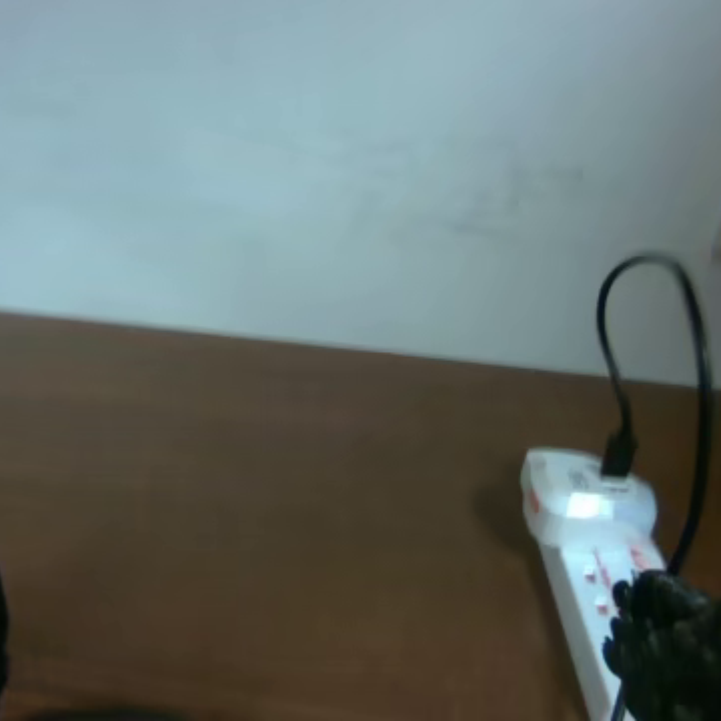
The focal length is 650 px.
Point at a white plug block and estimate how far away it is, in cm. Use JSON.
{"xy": [591, 511], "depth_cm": 36.7}
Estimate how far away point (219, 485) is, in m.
0.44
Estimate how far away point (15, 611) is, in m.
0.33
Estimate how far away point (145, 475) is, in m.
0.44
